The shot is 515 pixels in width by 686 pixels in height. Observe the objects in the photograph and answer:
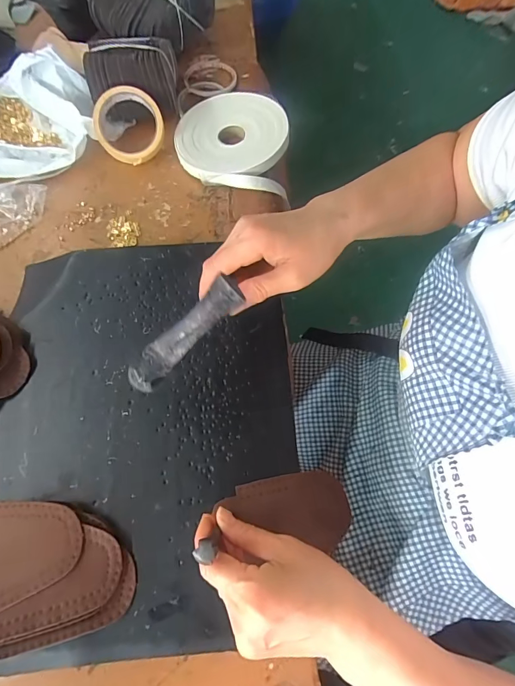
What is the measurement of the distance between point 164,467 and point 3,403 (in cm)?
18.4

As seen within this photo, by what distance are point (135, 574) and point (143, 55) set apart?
2.047 ft

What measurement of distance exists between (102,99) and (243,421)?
475 mm

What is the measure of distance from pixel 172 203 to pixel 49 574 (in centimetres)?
44.1

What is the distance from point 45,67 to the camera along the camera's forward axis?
516 mm

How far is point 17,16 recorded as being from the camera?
0.721 meters

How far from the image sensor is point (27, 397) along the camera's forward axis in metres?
0.388

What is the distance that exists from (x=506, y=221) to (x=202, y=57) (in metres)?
0.616

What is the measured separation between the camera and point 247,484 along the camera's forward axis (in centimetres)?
35.0

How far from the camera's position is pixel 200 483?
354 mm

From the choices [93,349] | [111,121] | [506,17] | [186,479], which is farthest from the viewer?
[506,17]

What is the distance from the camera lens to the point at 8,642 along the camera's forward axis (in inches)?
11.35

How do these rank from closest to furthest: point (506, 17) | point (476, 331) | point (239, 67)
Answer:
point (476, 331), point (239, 67), point (506, 17)

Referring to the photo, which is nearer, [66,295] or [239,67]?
[66,295]

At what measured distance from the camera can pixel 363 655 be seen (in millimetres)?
246

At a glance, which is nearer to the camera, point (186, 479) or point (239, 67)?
point (186, 479)

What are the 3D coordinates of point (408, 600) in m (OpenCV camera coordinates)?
(0.152, 0.260, 0.377)

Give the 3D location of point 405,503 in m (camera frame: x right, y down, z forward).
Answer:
(0.156, 0.169, 0.394)

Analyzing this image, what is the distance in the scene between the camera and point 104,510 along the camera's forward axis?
347 millimetres

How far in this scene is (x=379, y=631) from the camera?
251 millimetres

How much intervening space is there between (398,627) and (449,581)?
0.489ft

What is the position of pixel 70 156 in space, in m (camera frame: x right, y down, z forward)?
(-0.272, -0.271, 0.543)

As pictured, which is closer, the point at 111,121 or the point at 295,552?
the point at 295,552
